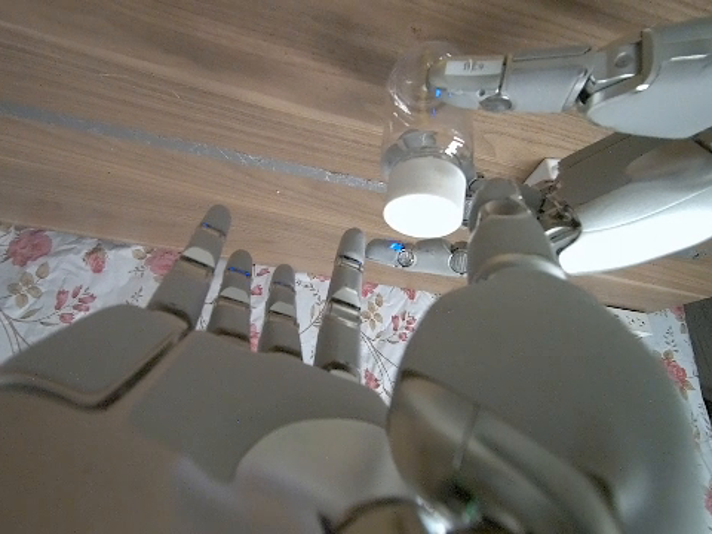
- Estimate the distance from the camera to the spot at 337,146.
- The depth of the spot at 337,146 is 36.0 cm.
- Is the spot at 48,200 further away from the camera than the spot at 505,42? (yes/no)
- yes
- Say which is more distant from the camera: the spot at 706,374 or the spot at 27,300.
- Between the spot at 27,300 and the spot at 706,374, the one that lies farther from the camera is the spot at 706,374.
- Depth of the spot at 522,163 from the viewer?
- The depth of the spot at 522,163 is 39.6 cm.
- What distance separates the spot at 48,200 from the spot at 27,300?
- Measured point to point, the spot at 48,200 and the spot at 27,300 are 15.1 cm apart.
